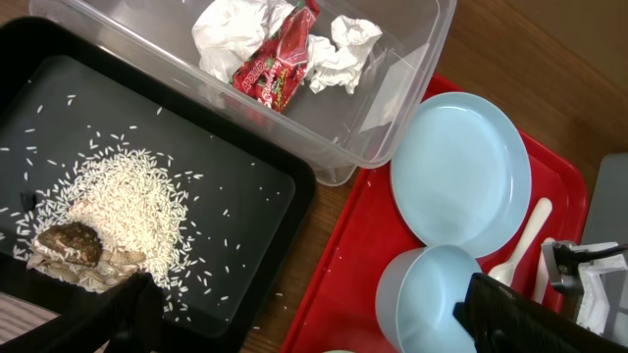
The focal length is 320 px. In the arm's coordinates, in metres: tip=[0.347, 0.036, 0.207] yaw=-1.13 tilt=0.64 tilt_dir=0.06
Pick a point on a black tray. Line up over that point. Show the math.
Black tray: pixel (258, 182)
Going straight down, the gripper lands at: (253, 241)
Gap right in the picture: about 0.003 m
Gap up in the picture: about 0.055 m
Picture right, in the arm's axes = (cos(yaw), sin(yaw)) = (cos(-1.13), sin(-1.13)) = (0.427, -0.904)
Picture up, in the arm's axes = (-sin(yaw), cos(yaw)) = (0.904, 0.427)
Move = gap right * picture right + gap up * picture up = 0.003 * (0.427, -0.904) + 0.055 * (0.904, 0.427) = (0.051, 0.021) m
Goal = tip + move = (0.347, 0.036) + (0.051, 0.021) = (0.398, 0.057) m
Distance to move = sqrt(0.051^2 + 0.021^2) = 0.055 m
Lined up already (within 0.02 m)? 0.055 >= 0.02, so no
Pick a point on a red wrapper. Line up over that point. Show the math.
Red wrapper: pixel (269, 76)
Going straight down, the gripper lands at: (253, 241)
Gap right in the picture: about 0.008 m
Gap up in the picture: about 0.152 m
Picture right, in the arm's axes = (cos(yaw), sin(yaw)) = (cos(-1.13), sin(-1.13)) = (0.427, -0.904)
Picture up, in the arm's axes = (-sin(yaw), cos(yaw)) = (0.904, 0.427)
Move = gap right * picture right + gap up * picture up = 0.008 * (0.427, -0.904) + 0.152 * (0.904, 0.427) = (0.141, 0.058) m
Goal = tip + move = (0.347, 0.036) + (0.141, 0.058) = (0.488, 0.094) m
Distance to move = sqrt(0.141^2 + 0.058^2) = 0.152 m
Lined up already (within 0.02 m)? 0.152 >= 0.02, so no
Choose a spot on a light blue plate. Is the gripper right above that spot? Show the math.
Light blue plate: pixel (461, 177)
Going straight down, the gripper lands at: (253, 241)
Gap right in the picture: about 0.236 m
Gap up in the picture: about 0.069 m
Picture right, in the arm's axes = (cos(yaw), sin(yaw)) = (cos(-1.13), sin(-1.13)) = (0.427, -0.904)
Picture up, in the arm's axes = (-sin(yaw), cos(yaw)) = (0.904, 0.427)
Move = gap right * picture right + gap up * picture up = 0.236 * (0.427, -0.904) + 0.069 * (0.904, 0.427) = (0.163, -0.184) m
Goal = tip + move = (0.347, 0.036) + (0.163, -0.184) = (0.510, -0.148) m
Distance to move = sqrt(0.163^2 + (-0.184)^2) = 0.246 m
Lined up (within 0.02 m)? 0.246 >= 0.02, so no
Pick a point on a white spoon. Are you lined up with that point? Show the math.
White spoon: pixel (502, 273)
Going straight down, the gripper lands at: (253, 241)
Gap right in the picture: about 0.280 m
Gap up in the picture: about -0.039 m
Picture right, in the arm's axes = (cos(yaw), sin(yaw)) = (cos(-1.13), sin(-1.13)) = (0.427, -0.904)
Picture up, in the arm's axes = (-sin(yaw), cos(yaw)) = (0.904, 0.427)
Move = gap right * picture right + gap up * picture up = 0.280 * (0.427, -0.904) + (-0.039) * (0.904, 0.427) = (0.084, -0.270) m
Goal = tip + move = (0.347, 0.036) + (0.084, -0.270) = (0.431, -0.234) m
Distance to move = sqrt(0.084^2 + (-0.270)^2) = 0.283 m
Lined up (within 0.02 m)? 0.283 >= 0.02, so no
